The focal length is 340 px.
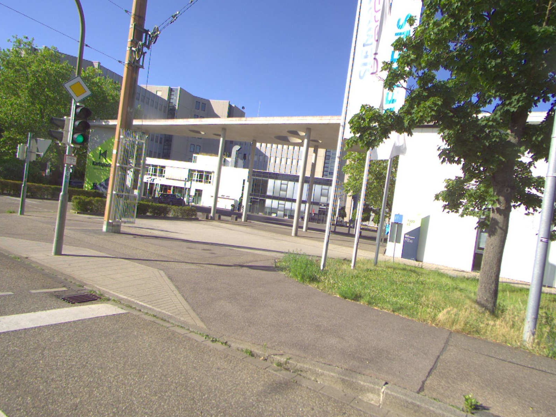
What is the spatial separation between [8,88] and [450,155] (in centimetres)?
4896

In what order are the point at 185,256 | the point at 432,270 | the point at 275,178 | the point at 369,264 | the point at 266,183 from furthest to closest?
the point at 266,183, the point at 275,178, the point at 432,270, the point at 369,264, the point at 185,256

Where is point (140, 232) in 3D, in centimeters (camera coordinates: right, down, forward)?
(-539, 94, 1380)

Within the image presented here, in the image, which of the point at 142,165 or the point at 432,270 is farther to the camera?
the point at 432,270

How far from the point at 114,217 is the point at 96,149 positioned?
33097 millimetres

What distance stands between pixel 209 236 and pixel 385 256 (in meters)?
10.2

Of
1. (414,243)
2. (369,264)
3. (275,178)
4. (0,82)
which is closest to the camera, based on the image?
(369,264)

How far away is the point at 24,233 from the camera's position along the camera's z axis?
10426 mm

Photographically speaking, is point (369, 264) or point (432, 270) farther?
point (432, 270)

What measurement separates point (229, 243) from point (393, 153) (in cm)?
732

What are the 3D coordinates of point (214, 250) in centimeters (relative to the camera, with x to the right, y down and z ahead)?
(-202, 130, 1118)

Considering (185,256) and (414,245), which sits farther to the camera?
(414,245)

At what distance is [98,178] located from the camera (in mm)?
40434

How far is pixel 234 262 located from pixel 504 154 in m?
6.96

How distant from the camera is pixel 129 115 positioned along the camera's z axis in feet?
40.1

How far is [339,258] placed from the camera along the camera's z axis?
48.0 feet

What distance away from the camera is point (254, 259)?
1003 cm

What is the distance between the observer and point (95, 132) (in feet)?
134

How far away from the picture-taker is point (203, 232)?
18.7 metres

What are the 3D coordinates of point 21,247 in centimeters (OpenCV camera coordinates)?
(-597, 89, 836)

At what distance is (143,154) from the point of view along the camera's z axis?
12.2m

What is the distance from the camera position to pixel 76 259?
7725 millimetres

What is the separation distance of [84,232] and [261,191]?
203 ft
